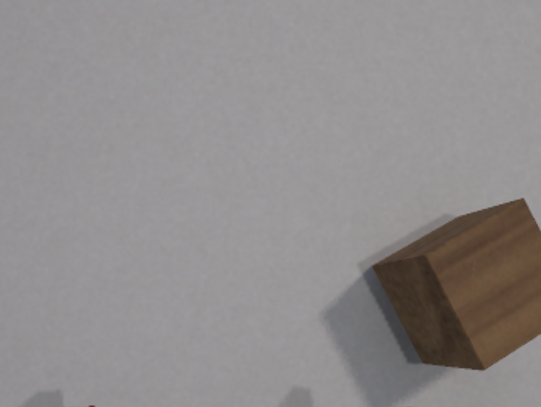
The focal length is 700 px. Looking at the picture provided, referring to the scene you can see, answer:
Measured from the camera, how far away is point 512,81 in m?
0.21

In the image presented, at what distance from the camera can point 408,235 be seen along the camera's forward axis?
0.636 feet

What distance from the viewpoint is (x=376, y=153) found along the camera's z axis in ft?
0.64

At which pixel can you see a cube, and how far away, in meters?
[476,287], 0.163 meters

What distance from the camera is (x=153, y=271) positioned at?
0.17 metres

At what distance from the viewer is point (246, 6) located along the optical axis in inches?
7.57

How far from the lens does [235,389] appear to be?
0.17 meters

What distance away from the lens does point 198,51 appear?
7.34 inches

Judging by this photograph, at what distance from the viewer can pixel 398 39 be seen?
0.665 ft
